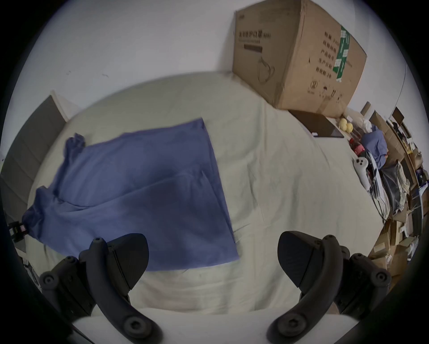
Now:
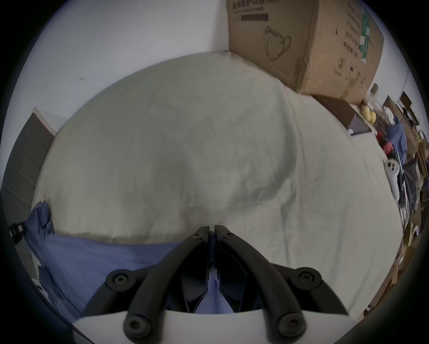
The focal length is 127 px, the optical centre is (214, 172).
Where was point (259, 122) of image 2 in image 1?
[241, 125]
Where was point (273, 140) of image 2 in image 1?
[248, 135]
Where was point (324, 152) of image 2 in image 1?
[283, 144]
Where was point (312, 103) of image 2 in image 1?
[285, 115]
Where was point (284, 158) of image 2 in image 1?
[253, 144]
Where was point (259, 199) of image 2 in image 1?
[236, 161]
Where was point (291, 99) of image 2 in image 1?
[268, 112]
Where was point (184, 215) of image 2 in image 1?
[194, 165]
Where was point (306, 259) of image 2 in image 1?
[266, 197]
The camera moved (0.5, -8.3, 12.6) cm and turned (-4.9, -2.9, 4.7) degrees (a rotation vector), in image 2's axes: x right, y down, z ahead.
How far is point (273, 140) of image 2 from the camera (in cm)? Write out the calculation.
Same point in image 1: (248, 135)
Lens distortion: too large to triangulate
Depth by eye: about 17.7 cm
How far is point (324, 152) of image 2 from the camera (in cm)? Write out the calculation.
Same point in image 1: (283, 144)
Lens distortion: too large to triangulate
Depth by eye: about 16.3 cm
